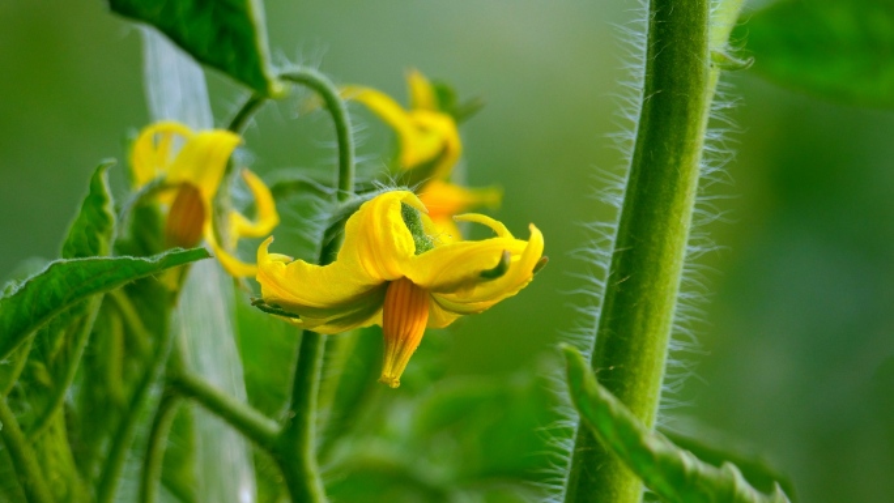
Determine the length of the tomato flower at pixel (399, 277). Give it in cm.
about 2.1 cm

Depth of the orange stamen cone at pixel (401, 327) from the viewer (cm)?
about 12.1 cm

